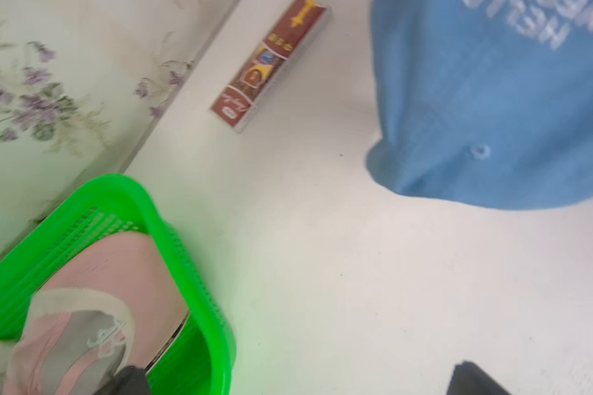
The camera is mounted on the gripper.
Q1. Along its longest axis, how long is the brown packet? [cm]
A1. Around 18.5 centimeters.

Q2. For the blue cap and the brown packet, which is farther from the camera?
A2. The brown packet.

